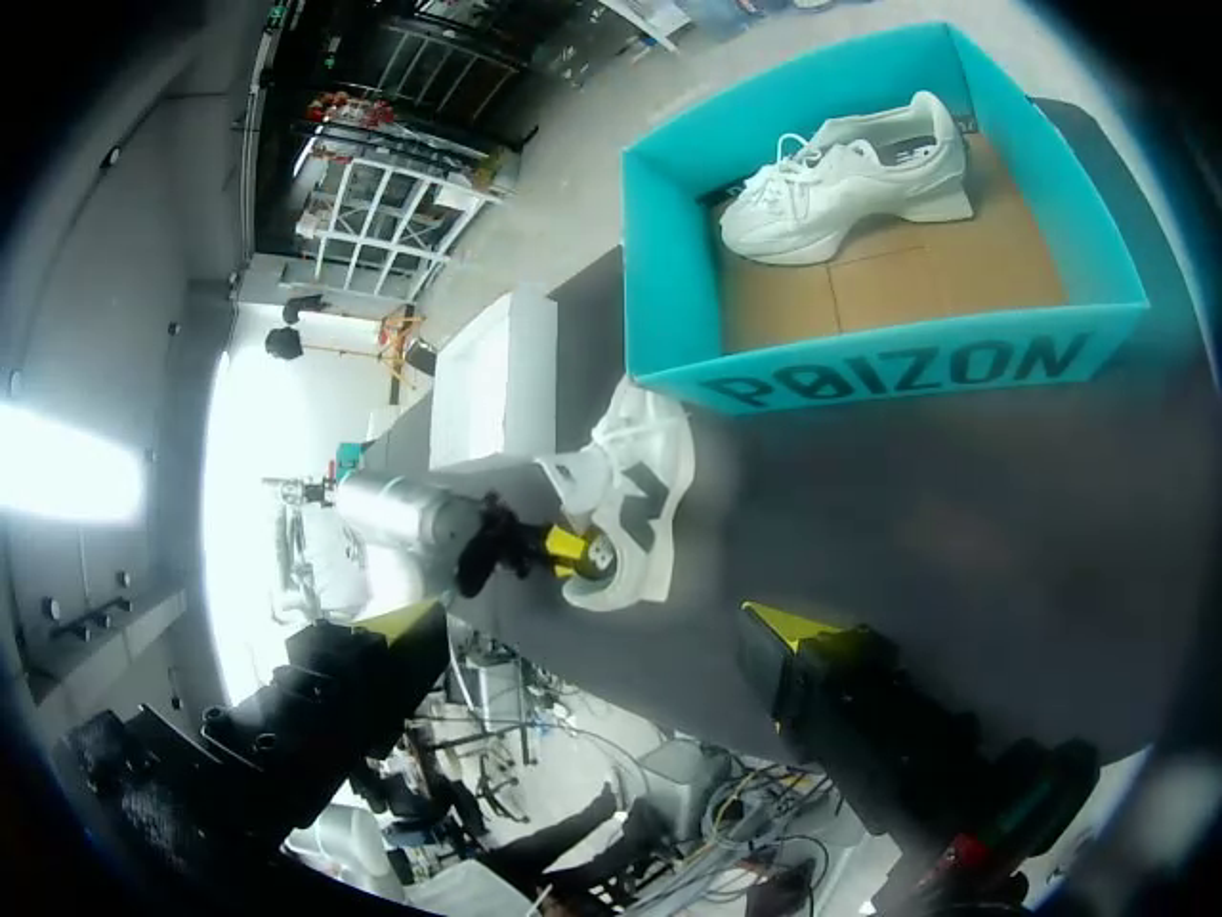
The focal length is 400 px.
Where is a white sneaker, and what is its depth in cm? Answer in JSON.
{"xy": [625, 482], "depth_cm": 43.3}
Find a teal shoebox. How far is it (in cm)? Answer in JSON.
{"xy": [663, 316], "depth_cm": 35.5}
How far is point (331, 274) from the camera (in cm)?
378.4
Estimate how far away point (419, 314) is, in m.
4.415
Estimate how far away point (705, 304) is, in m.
0.406
